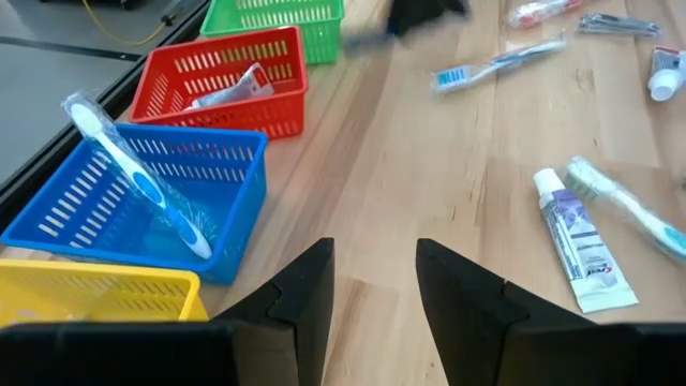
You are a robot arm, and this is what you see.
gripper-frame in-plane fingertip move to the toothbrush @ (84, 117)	Left: 0.209m / up: 0.023m.
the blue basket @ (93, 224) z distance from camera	0.277m.
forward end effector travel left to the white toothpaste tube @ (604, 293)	0.092m.
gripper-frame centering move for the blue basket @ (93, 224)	Left: 0.214m / down: 0.061m.
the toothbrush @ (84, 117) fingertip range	0.268m.
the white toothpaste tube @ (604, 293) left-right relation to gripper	Right.
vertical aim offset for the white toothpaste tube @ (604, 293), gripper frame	Down: 0.080m.
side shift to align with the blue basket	Left: 0.214m.
